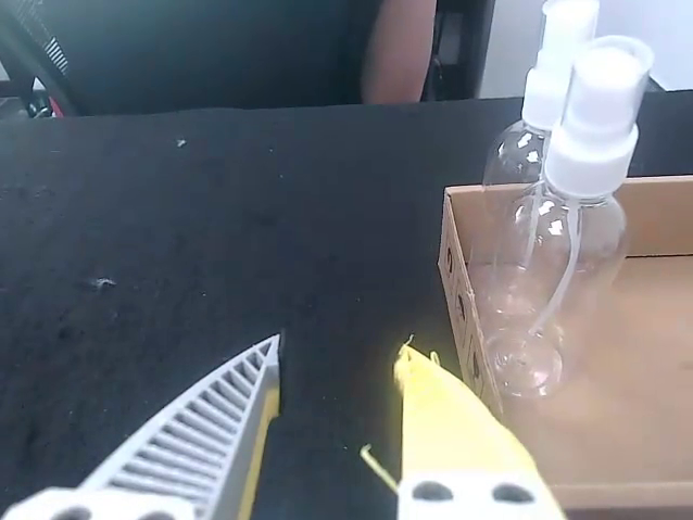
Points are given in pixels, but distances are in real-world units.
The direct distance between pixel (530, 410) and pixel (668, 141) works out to 0.259 m.
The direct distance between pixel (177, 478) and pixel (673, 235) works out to 0.278 m.
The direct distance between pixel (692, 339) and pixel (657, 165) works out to 0.153 m.
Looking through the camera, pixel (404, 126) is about 0.394 m away.
